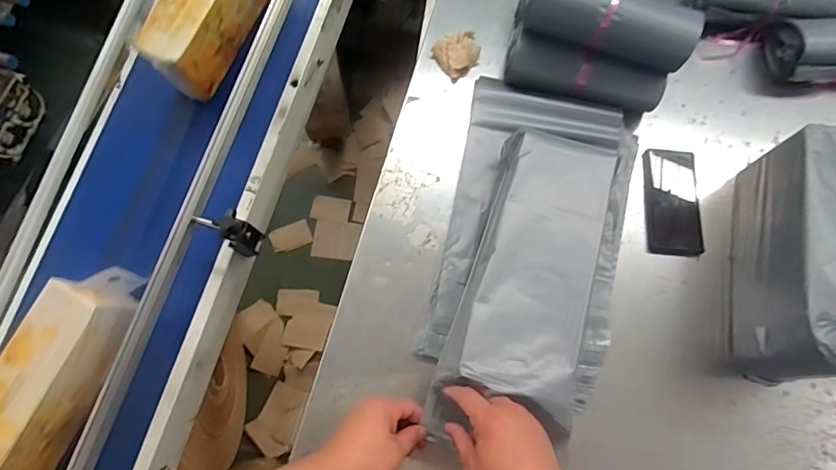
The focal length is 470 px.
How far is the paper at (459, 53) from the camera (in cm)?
78.9
